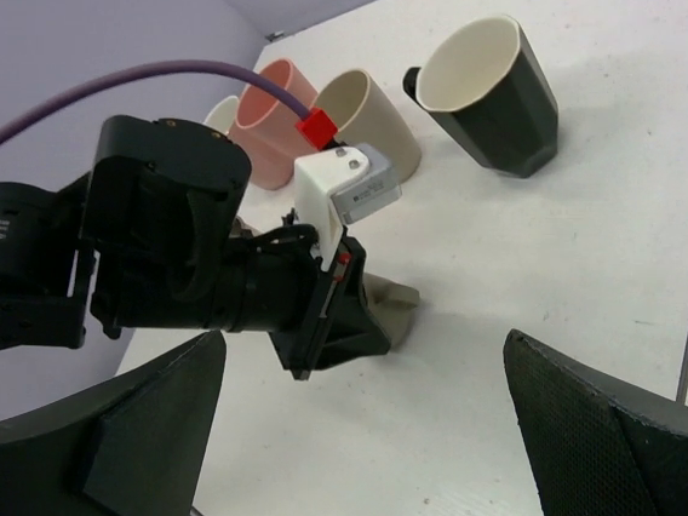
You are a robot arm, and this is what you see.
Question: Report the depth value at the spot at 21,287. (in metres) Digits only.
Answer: 0.218

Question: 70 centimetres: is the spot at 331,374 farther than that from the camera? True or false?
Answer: False.

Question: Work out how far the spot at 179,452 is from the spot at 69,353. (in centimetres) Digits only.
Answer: 75.3

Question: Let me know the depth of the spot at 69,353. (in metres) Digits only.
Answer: 0.752

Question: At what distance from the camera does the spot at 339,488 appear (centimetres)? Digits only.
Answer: 39.2

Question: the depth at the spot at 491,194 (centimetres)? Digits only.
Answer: 41.4

